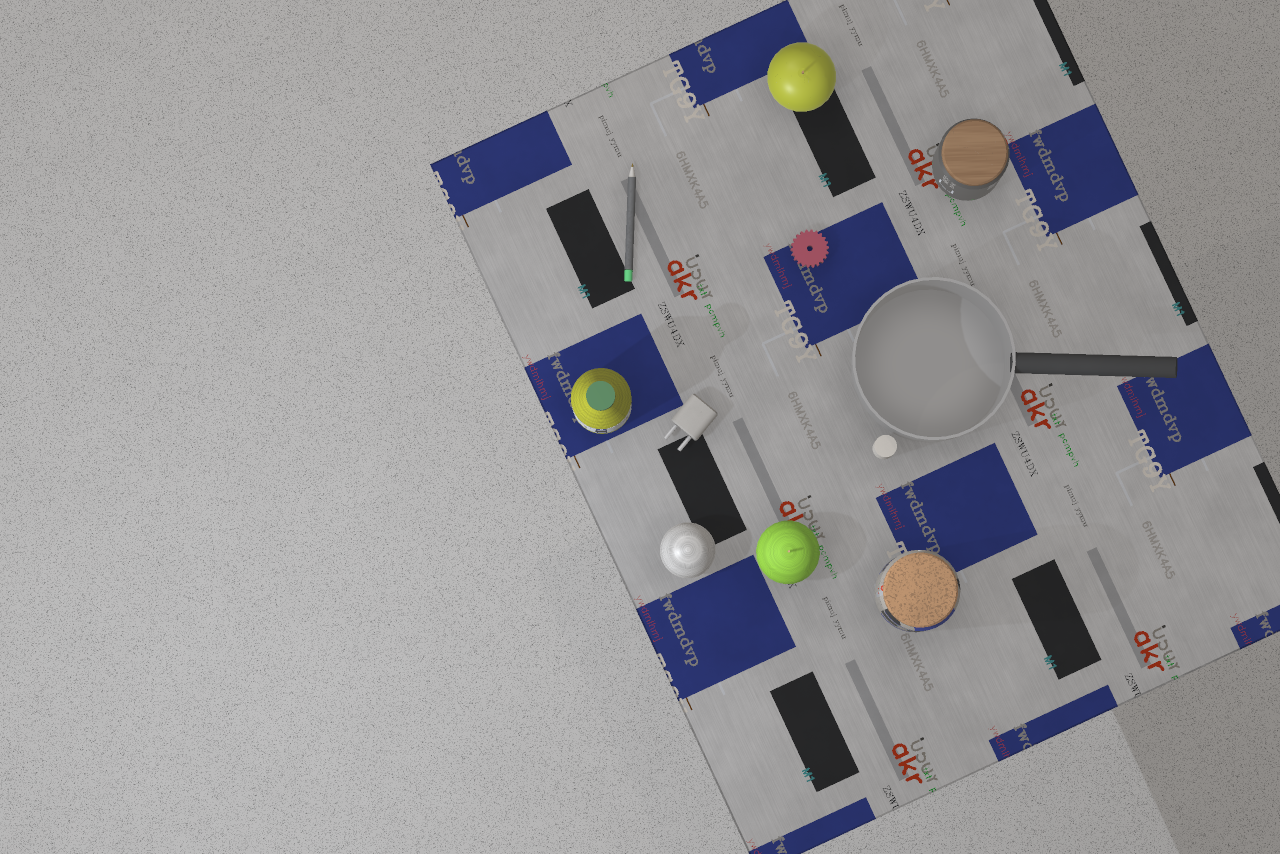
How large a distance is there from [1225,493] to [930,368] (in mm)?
338

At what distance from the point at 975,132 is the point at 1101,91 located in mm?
858

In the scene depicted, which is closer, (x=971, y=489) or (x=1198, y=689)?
(x=971, y=489)

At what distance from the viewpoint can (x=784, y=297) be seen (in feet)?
16.991

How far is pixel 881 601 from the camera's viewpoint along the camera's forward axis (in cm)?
504.9

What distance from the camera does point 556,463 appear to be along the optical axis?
5851mm

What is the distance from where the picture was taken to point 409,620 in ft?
19.165

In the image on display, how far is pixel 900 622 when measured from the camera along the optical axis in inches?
198.66

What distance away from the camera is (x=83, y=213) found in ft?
19.257

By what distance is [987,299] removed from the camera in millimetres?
5083

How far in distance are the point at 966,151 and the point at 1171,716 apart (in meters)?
1.050

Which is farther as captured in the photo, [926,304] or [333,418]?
[333,418]

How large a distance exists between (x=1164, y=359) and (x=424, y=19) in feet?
4.025

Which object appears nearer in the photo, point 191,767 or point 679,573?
point 679,573

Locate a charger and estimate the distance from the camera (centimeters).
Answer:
[692,419], 514.9 centimeters

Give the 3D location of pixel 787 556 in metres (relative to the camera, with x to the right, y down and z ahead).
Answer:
(0.154, 0.135, 5.102)

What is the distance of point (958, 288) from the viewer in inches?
201.51

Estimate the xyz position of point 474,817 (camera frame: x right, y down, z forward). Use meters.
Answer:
(-0.197, 0.466, 5.828)

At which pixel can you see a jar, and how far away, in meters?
[970,159], 5.046 meters
